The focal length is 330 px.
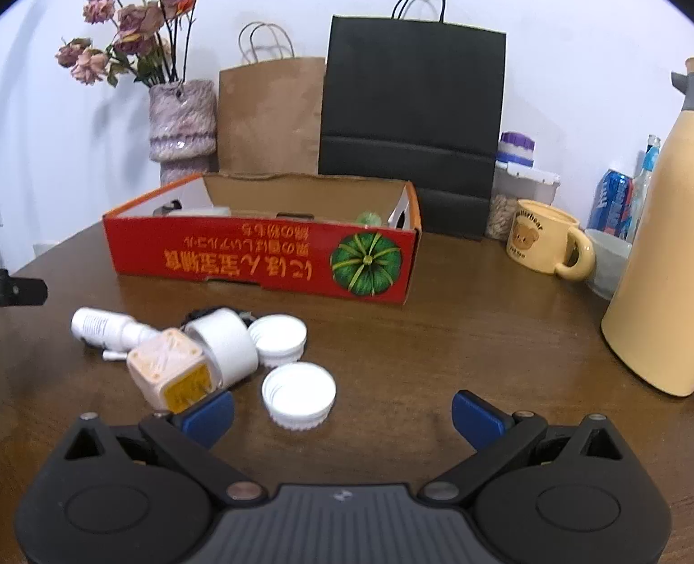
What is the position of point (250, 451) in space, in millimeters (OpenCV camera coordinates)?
(-51, 88, 155)

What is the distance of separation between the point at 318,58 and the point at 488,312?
18.33 inches

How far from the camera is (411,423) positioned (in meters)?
0.180

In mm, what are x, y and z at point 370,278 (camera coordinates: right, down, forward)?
(20, -3, 284)

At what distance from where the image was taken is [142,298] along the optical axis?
11.04 inches

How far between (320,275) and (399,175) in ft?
0.817

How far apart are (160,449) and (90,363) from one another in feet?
0.658

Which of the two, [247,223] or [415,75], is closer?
[247,223]

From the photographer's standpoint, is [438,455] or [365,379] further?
[365,379]

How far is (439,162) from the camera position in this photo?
1.453 feet

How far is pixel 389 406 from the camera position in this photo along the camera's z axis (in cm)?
19.2

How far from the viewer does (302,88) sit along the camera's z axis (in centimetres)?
48.0

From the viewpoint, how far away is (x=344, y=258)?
0.277m

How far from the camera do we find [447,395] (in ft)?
0.659

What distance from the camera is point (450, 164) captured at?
1.445 ft

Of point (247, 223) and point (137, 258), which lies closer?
point (247, 223)

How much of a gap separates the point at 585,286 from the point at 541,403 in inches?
10.79

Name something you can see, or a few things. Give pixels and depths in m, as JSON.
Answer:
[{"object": "peach jar", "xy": [172, 371], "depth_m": 0.159}, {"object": "white bottle", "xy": [102, 326], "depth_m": 0.198}, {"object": "red box", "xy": [262, 258], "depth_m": 0.289}]
